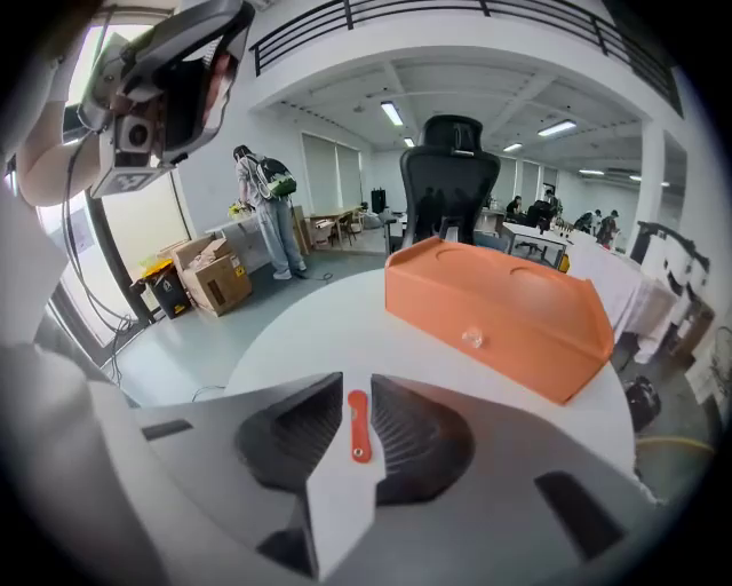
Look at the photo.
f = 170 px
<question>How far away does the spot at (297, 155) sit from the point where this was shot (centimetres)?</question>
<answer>Roughly 249.0 cm.</answer>
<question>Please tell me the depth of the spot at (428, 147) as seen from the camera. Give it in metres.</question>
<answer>About 0.570 m from the camera.</answer>
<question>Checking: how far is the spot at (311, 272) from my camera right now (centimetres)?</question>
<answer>Its depth is about 233.0 cm.</answer>
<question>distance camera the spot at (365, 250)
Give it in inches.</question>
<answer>115.2 in, roughly.</answer>
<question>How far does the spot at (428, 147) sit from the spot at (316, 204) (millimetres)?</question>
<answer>The distance is about 3253 mm.</answer>
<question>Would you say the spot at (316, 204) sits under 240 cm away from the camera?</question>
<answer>no</answer>
